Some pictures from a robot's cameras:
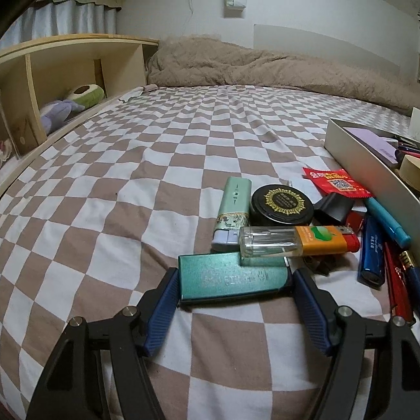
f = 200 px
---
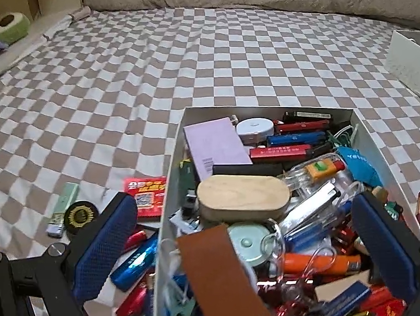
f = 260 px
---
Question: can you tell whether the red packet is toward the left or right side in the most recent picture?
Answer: left

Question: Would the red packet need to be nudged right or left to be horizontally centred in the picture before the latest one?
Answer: left

